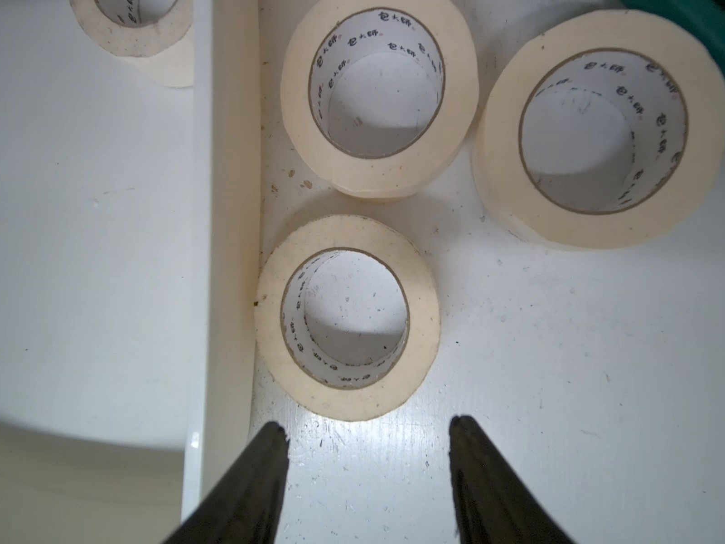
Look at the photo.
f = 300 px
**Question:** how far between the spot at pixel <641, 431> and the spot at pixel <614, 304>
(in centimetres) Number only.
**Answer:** 7.8

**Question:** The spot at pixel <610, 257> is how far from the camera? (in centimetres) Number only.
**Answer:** 19.6

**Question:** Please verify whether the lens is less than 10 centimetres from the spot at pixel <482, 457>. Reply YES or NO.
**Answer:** YES

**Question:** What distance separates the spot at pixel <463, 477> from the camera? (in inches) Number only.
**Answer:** 3.5

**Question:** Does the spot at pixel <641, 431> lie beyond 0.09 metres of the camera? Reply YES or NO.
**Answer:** YES

